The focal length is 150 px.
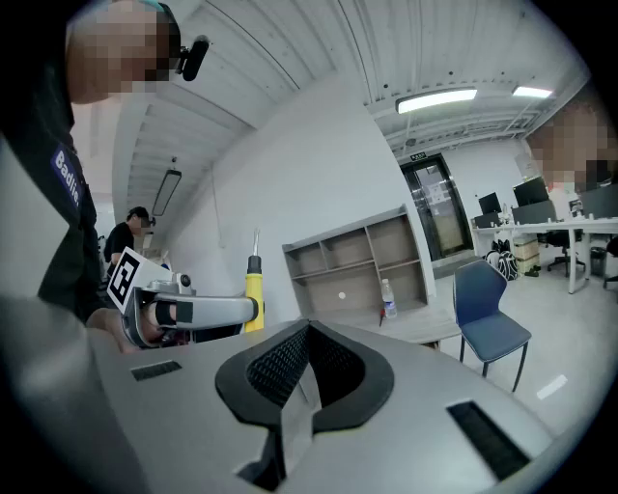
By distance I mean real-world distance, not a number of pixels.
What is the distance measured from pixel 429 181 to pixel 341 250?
3.354 metres

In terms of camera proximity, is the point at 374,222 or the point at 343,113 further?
the point at 343,113

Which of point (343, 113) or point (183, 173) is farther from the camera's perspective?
point (183, 173)

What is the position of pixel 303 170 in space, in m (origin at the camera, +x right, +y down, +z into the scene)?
(-0.059, -0.613, 1.082)

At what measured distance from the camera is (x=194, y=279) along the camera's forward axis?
2.062 m

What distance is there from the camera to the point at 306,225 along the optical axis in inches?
43.37

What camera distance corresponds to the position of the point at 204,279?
1885mm

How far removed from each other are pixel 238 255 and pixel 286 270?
2.078ft

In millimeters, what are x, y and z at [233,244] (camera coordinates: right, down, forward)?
(-865, -28, 1506)

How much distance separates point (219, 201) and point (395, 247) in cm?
192.4

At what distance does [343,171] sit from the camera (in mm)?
953

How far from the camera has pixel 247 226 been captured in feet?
4.545

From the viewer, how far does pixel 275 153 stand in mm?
1197

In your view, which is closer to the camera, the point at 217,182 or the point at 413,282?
the point at 413,282

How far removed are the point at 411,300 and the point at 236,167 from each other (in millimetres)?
2076

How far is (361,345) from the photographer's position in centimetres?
7.0

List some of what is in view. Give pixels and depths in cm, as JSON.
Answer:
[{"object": "screwdriver", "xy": [254, 295], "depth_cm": 13.9}]

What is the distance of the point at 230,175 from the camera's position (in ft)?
4.918
